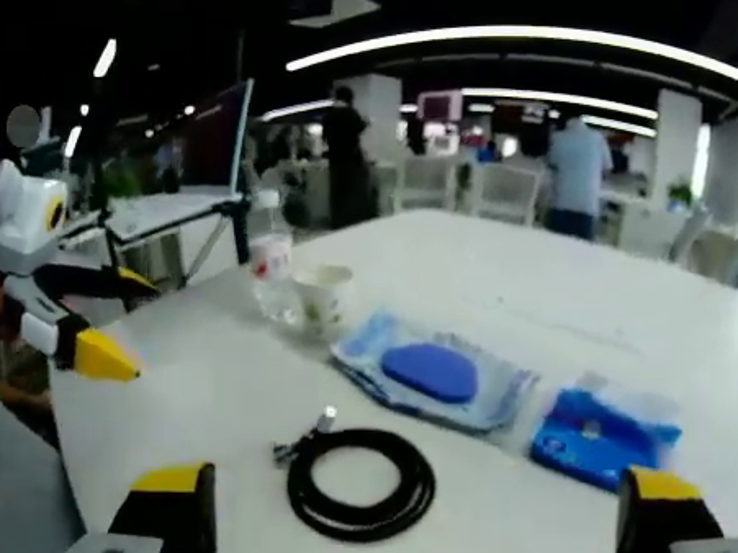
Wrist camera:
Which is nearest the camera out of the point at x=328, y=85 and the point at x=382, y=43?
point at x=382, y=43
How far does the point at x=434, y=278 lie from the point of view of this shot? Use mm. No need to be exact. Digits only.
607
Tell me whether the point at x=203, y=215 is closer to the camera than the point at x=354, y=501.
no
Please compare the point at x=287, y=499 and the point at x=558, y=220 and say which is nearer to the camera.
point at x=287, y=499
